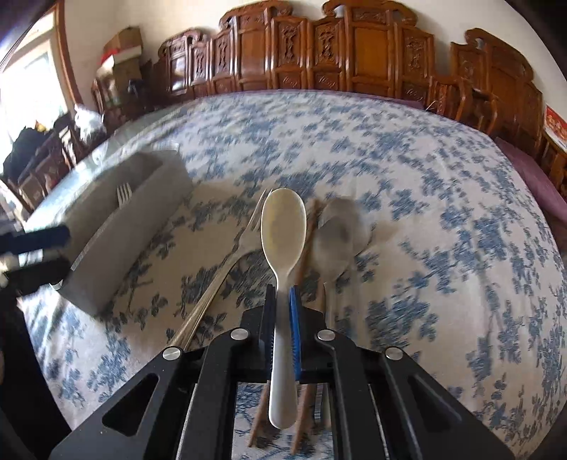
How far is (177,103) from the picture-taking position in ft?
4.533

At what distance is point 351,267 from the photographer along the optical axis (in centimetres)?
15.9

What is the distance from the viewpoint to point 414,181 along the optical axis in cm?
22.0

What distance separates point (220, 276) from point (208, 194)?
11.5 cm

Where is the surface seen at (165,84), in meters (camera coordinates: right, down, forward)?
(-1.000, -1.326, 1.313)

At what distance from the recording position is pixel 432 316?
0.122 m

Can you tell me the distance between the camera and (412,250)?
0.160 metres

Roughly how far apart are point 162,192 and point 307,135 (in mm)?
231

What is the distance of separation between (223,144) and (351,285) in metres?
0.299

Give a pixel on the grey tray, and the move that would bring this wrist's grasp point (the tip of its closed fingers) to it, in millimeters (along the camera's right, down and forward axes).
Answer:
(121, 248), offset (-151, -28, 33)

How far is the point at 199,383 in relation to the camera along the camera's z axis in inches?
2.06

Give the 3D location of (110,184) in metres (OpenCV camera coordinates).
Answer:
(-0.238, -0.076, 0.227)

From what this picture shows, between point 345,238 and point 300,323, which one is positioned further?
point 345,238

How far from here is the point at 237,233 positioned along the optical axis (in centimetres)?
19.4

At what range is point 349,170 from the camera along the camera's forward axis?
0.242 metres

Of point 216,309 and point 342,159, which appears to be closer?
point 216,309

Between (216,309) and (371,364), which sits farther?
(216,309)

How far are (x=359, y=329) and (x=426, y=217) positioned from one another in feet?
0.440
